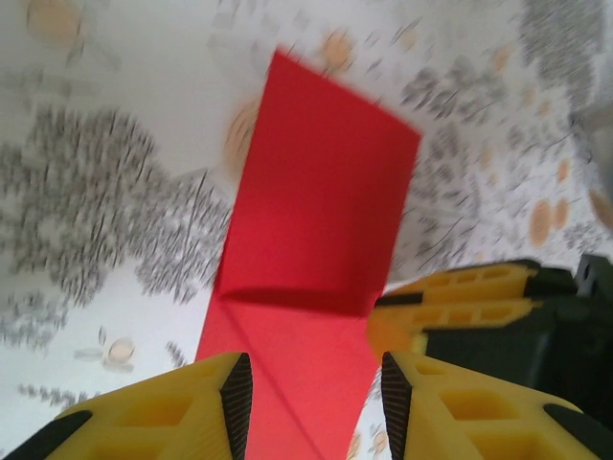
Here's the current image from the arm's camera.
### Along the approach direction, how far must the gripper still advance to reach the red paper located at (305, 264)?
That'd be 7.3 cm.

